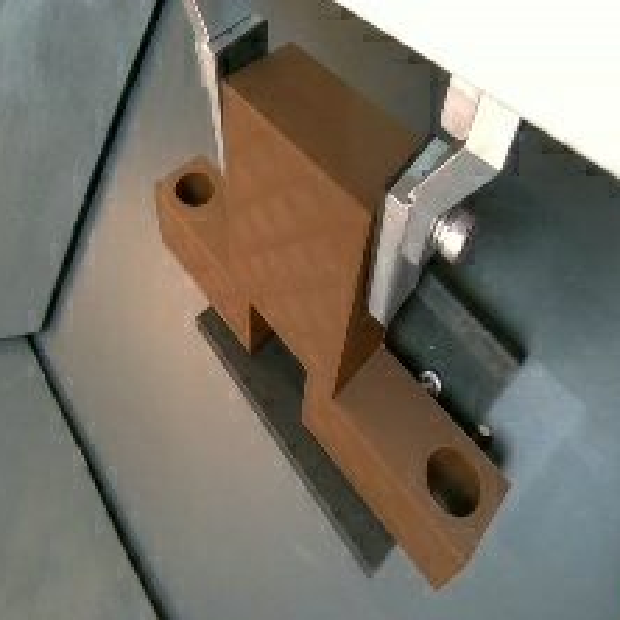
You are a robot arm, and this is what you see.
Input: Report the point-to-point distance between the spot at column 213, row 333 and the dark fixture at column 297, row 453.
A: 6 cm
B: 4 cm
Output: A
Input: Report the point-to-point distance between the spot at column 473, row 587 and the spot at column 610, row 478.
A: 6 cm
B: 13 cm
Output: A
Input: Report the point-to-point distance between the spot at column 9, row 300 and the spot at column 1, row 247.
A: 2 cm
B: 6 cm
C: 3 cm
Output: C
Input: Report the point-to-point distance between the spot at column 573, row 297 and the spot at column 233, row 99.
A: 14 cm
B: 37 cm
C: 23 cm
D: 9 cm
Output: A
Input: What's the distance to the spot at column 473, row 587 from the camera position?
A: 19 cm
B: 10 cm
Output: A
